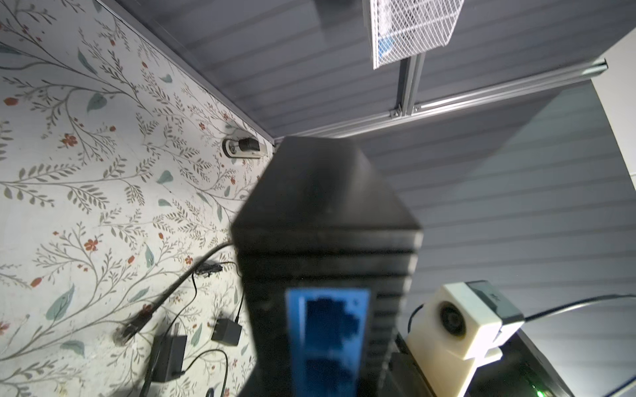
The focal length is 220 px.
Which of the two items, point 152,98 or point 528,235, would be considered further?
point 528,235

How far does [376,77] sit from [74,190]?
1.968 ft

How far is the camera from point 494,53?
52.9cm

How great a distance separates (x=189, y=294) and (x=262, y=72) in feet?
1.48

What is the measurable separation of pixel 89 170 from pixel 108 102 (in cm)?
9.3

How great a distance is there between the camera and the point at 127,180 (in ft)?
1.00

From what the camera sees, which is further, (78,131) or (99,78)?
(99,78)

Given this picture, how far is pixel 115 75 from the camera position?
12.13 inches

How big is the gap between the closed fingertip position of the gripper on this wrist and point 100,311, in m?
0.31

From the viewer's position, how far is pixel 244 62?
0.48 m

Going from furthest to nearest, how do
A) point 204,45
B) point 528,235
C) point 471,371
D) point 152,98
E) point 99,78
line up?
point 528,235 > point 204,45 > point 152,98 > point 99,78 > point 471,371

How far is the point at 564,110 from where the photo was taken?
61.5cm

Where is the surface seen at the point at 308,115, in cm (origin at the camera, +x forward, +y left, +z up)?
(70.0, 3.1, 24.5)

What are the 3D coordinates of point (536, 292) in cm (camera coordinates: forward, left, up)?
(56.9, -55.9, -22.4)

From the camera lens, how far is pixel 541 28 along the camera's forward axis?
1.560 ft

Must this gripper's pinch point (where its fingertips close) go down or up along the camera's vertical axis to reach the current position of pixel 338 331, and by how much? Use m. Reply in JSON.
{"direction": "up", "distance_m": 0.026}

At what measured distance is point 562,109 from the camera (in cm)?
61.7

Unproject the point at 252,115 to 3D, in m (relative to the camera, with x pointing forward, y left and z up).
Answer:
(0.674, 0.197, 0.235)

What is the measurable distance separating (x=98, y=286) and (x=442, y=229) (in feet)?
2.41

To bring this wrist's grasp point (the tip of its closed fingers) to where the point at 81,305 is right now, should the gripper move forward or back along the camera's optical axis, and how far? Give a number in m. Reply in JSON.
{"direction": "forward", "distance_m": 0.148}

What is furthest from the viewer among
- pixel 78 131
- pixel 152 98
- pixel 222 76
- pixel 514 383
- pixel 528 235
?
pixel 528 235

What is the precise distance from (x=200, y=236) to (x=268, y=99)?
38.4 centimetres

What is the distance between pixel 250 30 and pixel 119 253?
1.313 feet

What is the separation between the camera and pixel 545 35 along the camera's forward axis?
0.49 m

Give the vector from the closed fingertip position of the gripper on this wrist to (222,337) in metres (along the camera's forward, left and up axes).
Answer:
(0.306, 0.171, -0.183)

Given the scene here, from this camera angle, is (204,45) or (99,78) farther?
(204,45)

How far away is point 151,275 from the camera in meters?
0.32
